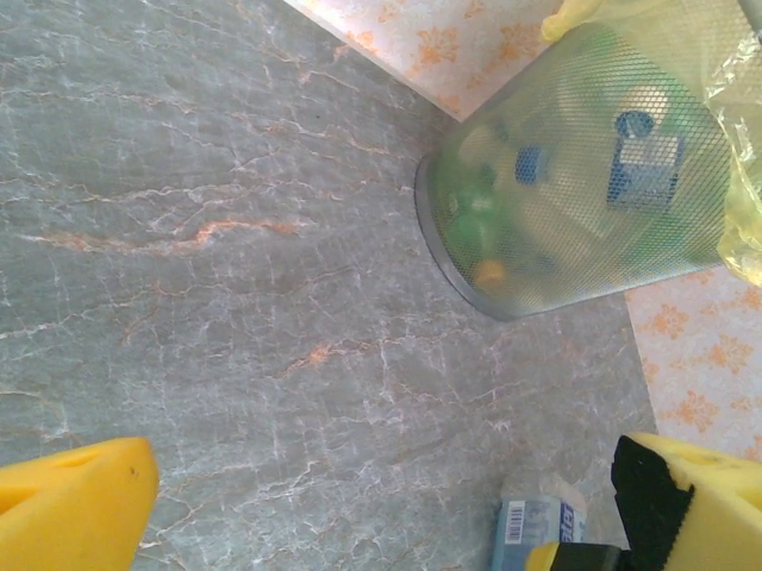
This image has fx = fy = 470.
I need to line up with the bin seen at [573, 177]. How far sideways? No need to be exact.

Should be 141 millimetres to the right.

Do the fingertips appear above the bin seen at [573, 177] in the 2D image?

No.

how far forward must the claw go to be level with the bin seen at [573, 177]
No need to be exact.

Something like 278 millimetres.

